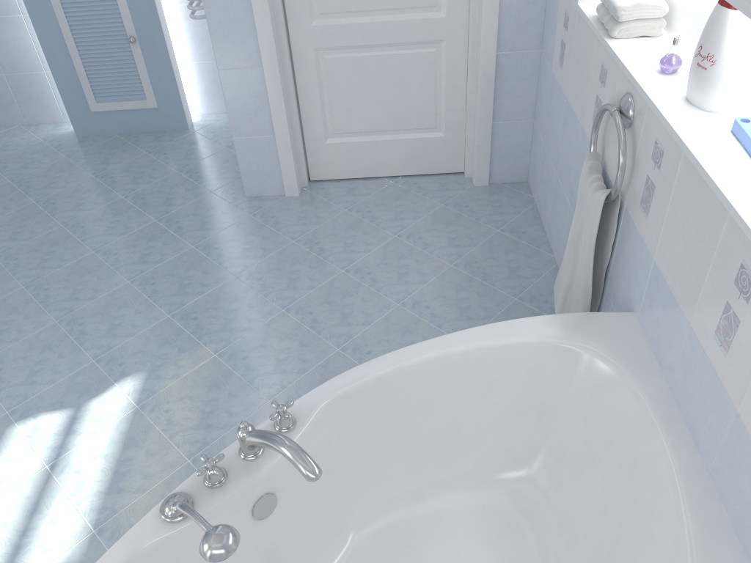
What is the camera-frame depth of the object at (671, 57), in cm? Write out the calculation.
Edges: (679, 38), (660, 68)
Actual span across the line of sight ≈ 9.6 cm
Apparent span = √((679 − 660)² + (68 − 38)²) = 36 px
Focal length ≈ 650 px
Depth = focal length × actual span / apparent span = 650 × 9.6 / 36 = 173.3 cm
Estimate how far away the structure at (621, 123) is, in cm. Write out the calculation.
Edges: (625, 92), (609, 202)
Actual span across the line of sight ≈ 32.8 cm
Apparent span = √((625 − 609)² + (202 − 92)²) = 111 px
Depth = focal length × actual span / apparent span = 650 × 32.8 / 111 = 192.1 cm
